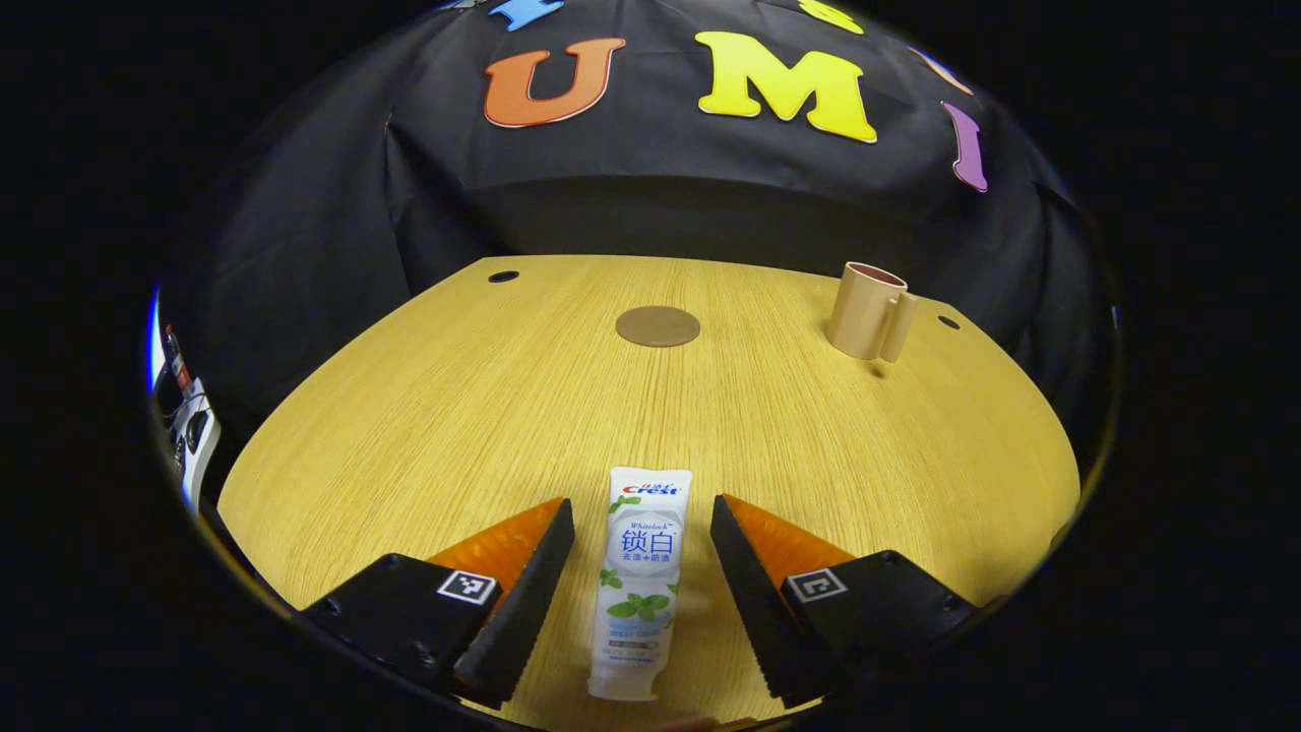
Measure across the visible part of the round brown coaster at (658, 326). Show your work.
Real span ≈ 9.7 cm
Edge pixels: (615, 326), (700, 326)
Span in pixels = 700 - 615 = 85 px
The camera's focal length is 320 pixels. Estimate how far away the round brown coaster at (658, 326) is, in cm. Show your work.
Distance = focal length · real span / span in pixels = 320 · 9.7 / 85 = 36.5 cm
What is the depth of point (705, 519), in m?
0.17
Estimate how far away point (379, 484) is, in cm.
16.4
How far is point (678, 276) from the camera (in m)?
0.50
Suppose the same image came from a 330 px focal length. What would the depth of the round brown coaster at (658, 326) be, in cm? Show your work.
Distance = focal length · real span / span in pixels = 330 · 9.7 / 85 = 37.7 cm
